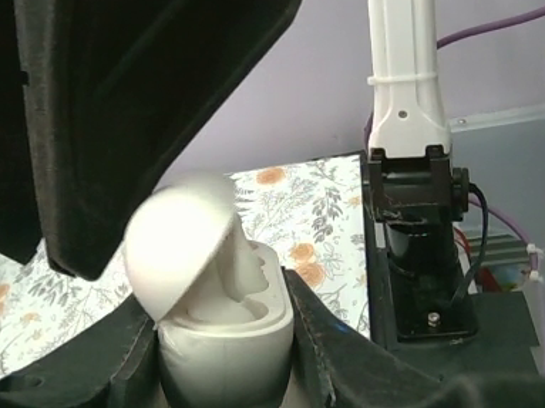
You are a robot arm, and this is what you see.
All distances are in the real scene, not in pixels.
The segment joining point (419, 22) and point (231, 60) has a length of 34.2 cm.
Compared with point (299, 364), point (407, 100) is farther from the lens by 36.3 cm.
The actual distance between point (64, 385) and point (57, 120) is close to 5.0 cm.
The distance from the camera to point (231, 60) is 12.6 cm.
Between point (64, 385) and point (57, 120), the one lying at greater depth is point (57, 120).
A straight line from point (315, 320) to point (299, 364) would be 1.6 cm long.
